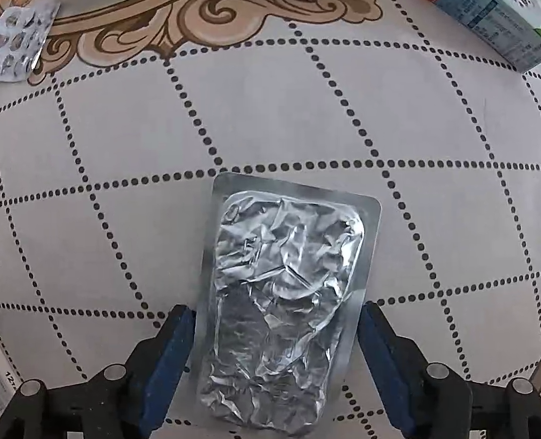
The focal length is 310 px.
[request] 3.7 inches — is the patterned tabletop seen at (329, 115) closer than that to the camera? (Y/N)
[reply] N
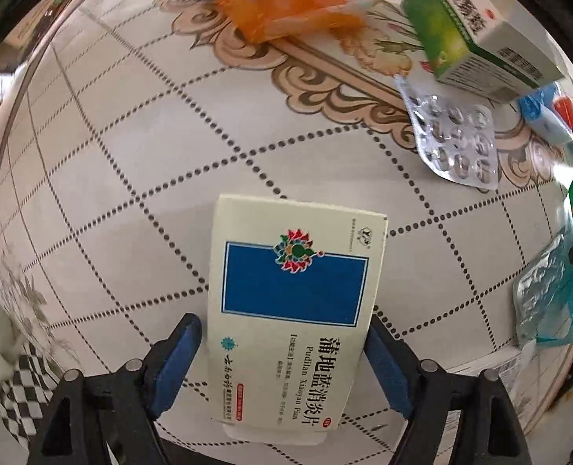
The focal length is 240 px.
[request] 2 inches — is pixel (342, 72) closer than that to the camera? (Y/N)
[reply] N
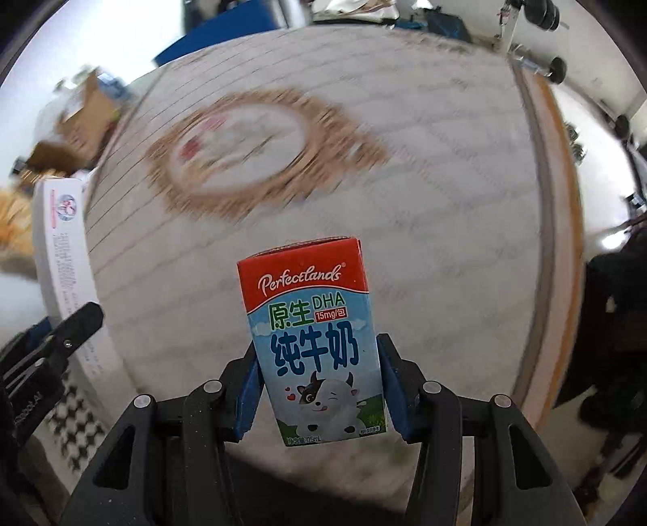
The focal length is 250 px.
[request] 4 inches — is pixel (133, 273) closer than that to the camera? (Y/N)
[reply] N
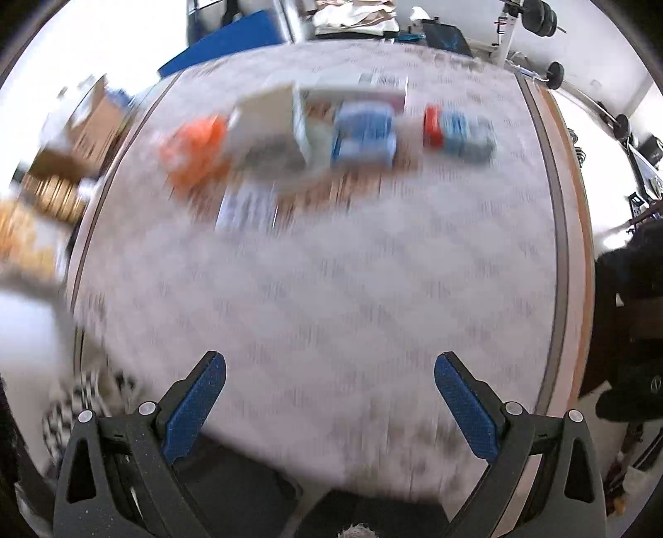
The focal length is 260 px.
[request] 4.5 inches — is the printed sheet seen at (245, 207) closer than that to the camera? (Y/N)
[reply] N
